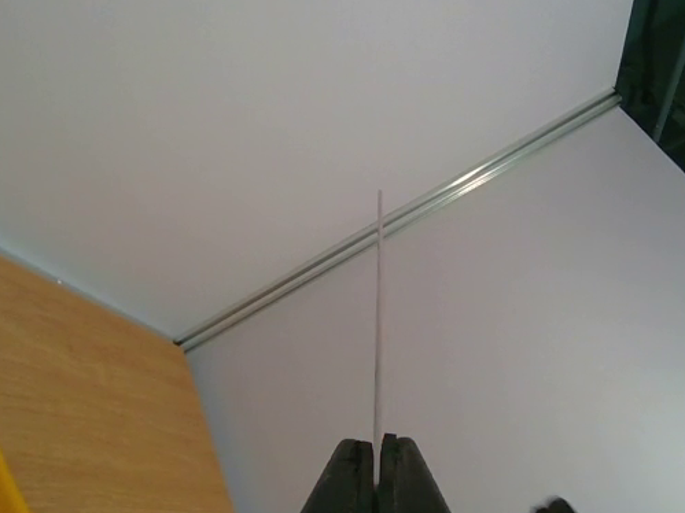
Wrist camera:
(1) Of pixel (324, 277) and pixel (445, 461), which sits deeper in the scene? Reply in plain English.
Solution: Comparing how far pixel (324, 277) and pixel (445, 461) are from the camera, the farther is pixel (324, 277).
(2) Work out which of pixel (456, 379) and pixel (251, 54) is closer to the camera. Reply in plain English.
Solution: In the comparison between pixel (456, 379) and pixel (251, 54), the closer to the camera is pixel (251, 54).
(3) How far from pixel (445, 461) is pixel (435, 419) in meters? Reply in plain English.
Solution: In the real scene, pixel (435, 419) and pixel (445, 461) are separated by 0.066 meters, point to point.
